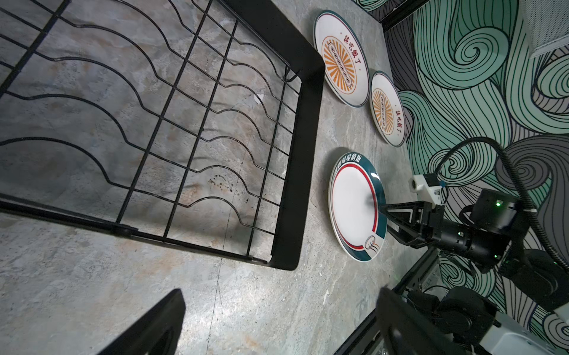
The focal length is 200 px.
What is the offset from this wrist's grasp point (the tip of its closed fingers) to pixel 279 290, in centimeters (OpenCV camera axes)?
(-0.1, 8.9, 18.2)

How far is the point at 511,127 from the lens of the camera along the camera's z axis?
52.5 centimetres

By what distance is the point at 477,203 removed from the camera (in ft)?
1.20

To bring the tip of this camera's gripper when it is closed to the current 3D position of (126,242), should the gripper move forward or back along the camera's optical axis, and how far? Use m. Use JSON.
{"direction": "forward", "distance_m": 0.088}

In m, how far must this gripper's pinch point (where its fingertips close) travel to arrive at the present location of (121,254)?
0.17

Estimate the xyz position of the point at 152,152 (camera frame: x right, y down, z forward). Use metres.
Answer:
(-0.120, -0.026, 0.187)

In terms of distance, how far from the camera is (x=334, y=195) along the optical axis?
1.240 feet

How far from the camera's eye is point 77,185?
16.6 cm

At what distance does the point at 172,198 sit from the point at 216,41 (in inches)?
7.72

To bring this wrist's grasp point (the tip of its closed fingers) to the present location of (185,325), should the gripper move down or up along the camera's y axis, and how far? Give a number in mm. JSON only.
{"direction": "down", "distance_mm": 85}

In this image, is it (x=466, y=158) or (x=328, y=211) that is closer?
(x=328, y=211)

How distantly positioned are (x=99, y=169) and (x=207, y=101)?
0.413ft

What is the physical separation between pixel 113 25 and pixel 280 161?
0.23m

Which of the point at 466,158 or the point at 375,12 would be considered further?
the point at 375,12

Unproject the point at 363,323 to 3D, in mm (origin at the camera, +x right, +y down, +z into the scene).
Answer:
(161, 255, 386)

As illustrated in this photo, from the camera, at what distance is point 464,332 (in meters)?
0.36

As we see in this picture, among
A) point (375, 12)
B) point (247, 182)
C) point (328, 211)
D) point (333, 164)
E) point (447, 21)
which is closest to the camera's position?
point (247, 182)

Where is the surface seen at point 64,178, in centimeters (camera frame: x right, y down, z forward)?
(-17.6, -0.3, 16.2)

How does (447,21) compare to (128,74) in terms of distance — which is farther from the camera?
(447,21)

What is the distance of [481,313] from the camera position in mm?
346

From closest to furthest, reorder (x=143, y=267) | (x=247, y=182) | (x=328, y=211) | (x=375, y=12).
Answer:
(x=143, y=267) → (x=247, y=182) → (x=328, y=211) → (x=375, y=12)

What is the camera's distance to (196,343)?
207mm

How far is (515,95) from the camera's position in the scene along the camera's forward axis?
512mm

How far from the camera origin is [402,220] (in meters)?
0.40

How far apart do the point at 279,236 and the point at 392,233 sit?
12.41 inches

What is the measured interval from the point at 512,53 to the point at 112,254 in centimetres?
88.9

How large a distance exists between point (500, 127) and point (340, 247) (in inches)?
22.52
